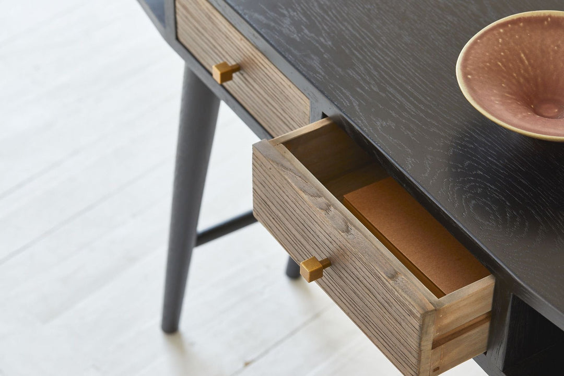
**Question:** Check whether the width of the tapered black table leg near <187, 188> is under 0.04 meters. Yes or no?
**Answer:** no

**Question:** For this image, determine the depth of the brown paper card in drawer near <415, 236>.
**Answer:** 1.71 meters

